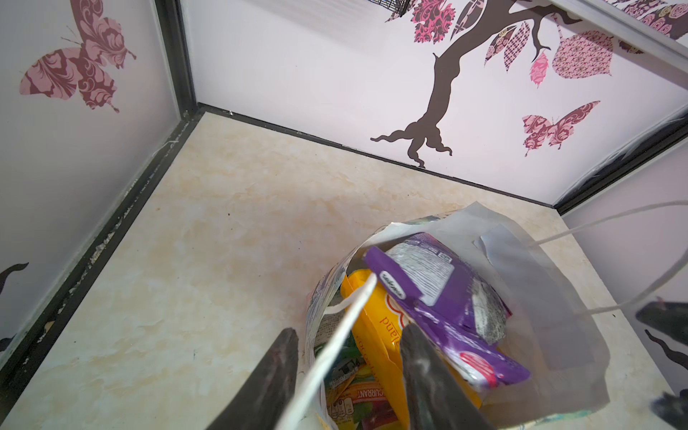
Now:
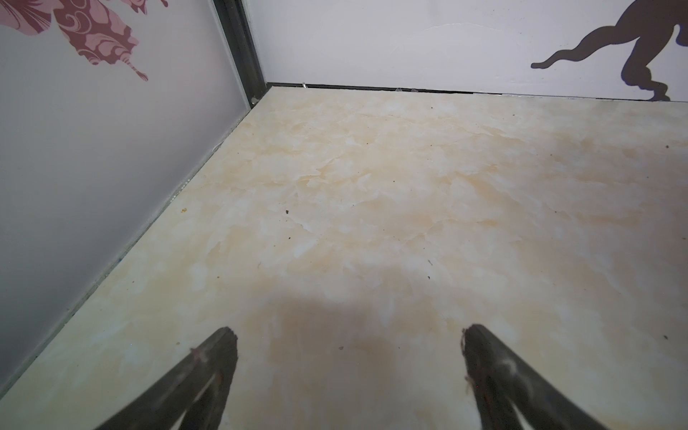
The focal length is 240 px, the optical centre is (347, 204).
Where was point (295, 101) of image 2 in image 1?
[227, 132]
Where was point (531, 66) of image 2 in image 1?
[370, 138]
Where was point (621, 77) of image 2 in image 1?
[407, 154]
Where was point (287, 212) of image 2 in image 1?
[229, 214]
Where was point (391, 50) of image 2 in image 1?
[295, 110]
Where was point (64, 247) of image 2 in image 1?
[64, 229]
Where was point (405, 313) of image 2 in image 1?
[288, 262]
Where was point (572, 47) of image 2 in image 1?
[388, 135]
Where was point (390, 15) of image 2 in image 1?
[296, 93]
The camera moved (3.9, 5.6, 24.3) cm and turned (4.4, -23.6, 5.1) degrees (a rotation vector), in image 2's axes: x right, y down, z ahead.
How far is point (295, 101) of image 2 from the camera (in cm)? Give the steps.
Same point in image 1: (227, 132)
Lens distortion: small
Corrected for the turn = (227, 132) rotated by (-4.4, 23.6, -5.1) degrees = (331, 164)
Parallax in y = 164 - 101 = 63 px
Pixels from centre = 164 - 204 = -40 px
Depth = (focal length * move down - pixels from centre * move ahead) / parallax = (240 * 5.6 - (-40) * 24.3) / 63 = (1344 - (-972)) / 63 = 2316 / 63 = 36.8 cm
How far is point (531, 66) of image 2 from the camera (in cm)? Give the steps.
Same point in image 1: (370, 138)
Lens distortion: small, but non-square pixels can throw off triangulation
Depth ≈ 35.9 cm
